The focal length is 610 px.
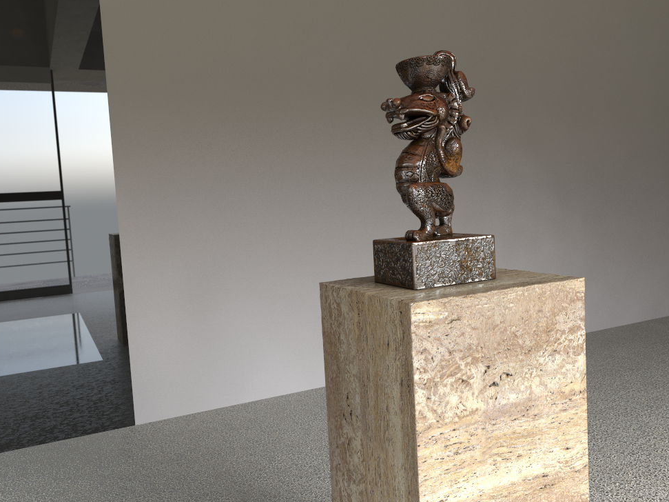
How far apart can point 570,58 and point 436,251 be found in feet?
9.34

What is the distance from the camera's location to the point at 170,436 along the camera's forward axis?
2267mm

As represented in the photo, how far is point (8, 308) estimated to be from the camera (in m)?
2.18

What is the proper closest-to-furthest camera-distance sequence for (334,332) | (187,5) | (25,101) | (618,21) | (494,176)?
(334,332) < (25,101) < (187,5) < (494,176) < (618,21)

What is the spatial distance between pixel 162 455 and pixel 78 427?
437 mm

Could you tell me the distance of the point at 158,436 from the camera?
7.46 feet

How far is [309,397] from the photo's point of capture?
2621mm

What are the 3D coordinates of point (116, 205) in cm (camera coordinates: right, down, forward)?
(-83, -17, 233)

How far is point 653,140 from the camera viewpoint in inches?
144

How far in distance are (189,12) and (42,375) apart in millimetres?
1495

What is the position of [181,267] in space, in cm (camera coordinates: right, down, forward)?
(-61, 6, 245)

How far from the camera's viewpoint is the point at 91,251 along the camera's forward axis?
2.30 metres

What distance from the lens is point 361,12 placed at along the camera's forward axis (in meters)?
2.75

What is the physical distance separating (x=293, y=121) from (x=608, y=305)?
219 cm

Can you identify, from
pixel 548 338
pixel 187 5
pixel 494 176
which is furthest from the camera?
pixel 494 176

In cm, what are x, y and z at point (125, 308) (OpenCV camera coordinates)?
(-81, 22, 236)

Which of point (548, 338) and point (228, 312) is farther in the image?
point (228, 312)

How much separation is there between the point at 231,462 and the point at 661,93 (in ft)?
10.8

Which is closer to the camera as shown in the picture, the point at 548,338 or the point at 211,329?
the point at 548,338

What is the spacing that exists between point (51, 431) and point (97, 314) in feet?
1.49

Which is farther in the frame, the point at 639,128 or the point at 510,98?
the point at 639,128

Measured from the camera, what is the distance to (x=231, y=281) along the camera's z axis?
254cm

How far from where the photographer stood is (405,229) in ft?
9.56
